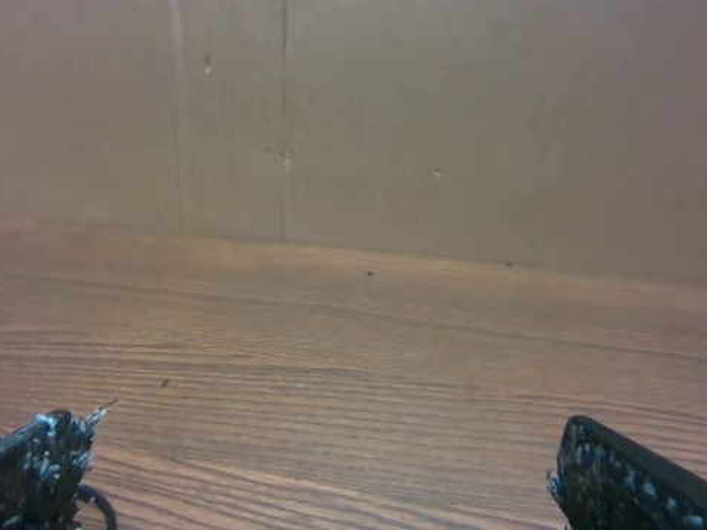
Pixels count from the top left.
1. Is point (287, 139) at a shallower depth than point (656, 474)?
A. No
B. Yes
A
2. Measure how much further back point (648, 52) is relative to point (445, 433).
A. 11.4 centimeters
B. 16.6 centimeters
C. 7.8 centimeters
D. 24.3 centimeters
B
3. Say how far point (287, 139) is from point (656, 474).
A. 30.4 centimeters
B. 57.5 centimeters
B
